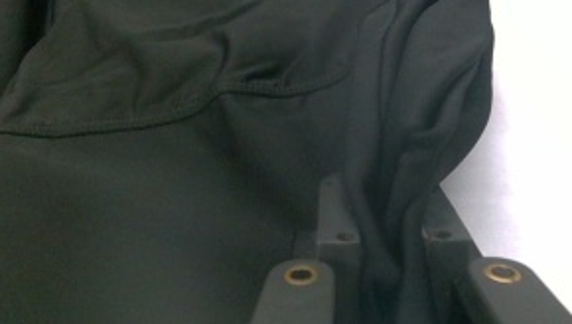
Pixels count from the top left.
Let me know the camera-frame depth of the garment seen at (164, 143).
16.9cm.
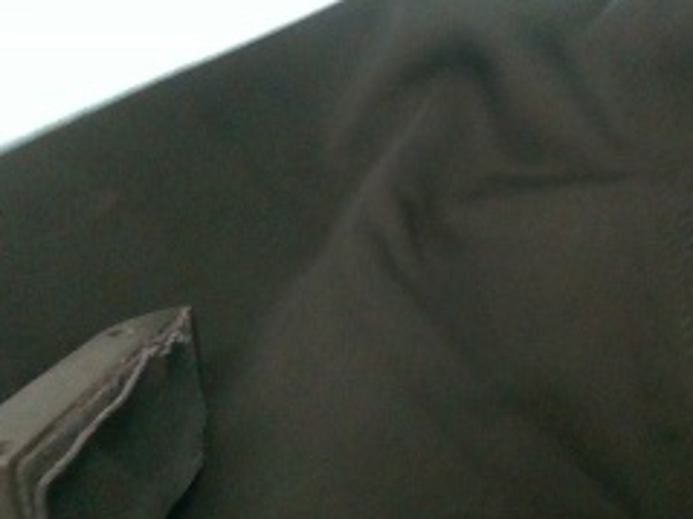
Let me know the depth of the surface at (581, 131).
14.1cm.
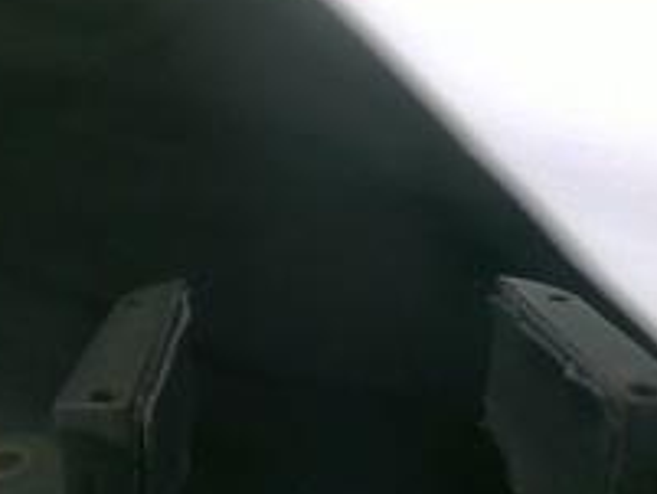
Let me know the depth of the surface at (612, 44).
19.4cm.
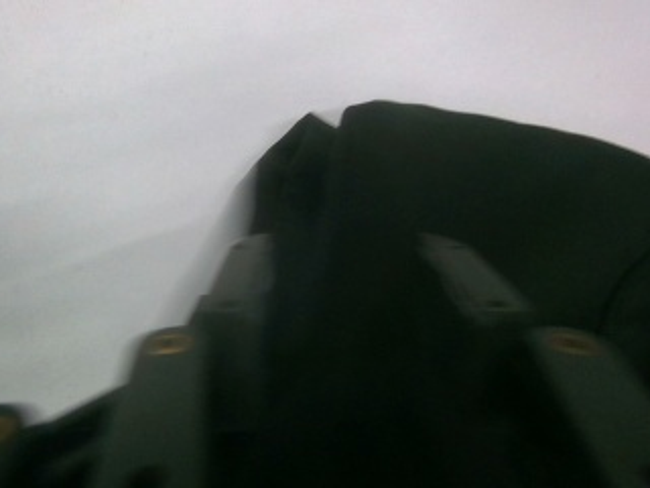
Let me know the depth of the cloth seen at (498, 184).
15.1cm.
